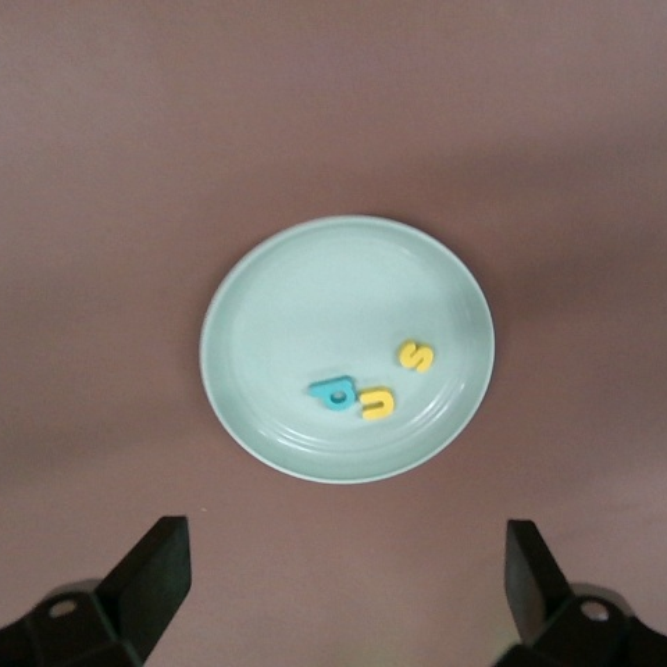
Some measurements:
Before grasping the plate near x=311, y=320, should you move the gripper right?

no

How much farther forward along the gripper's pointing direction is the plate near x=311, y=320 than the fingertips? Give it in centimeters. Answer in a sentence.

Moving straight along its axis, the tool tip reaches the level of the plate near x=311, y=320 after 21.5 cm.

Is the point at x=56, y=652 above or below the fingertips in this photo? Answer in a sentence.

In the photo, the point at x=56, y=652 is below the fingertips.

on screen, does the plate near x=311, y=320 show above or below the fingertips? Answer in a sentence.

The plate near x=311, y=320 appears above the fingertips in the camera image.

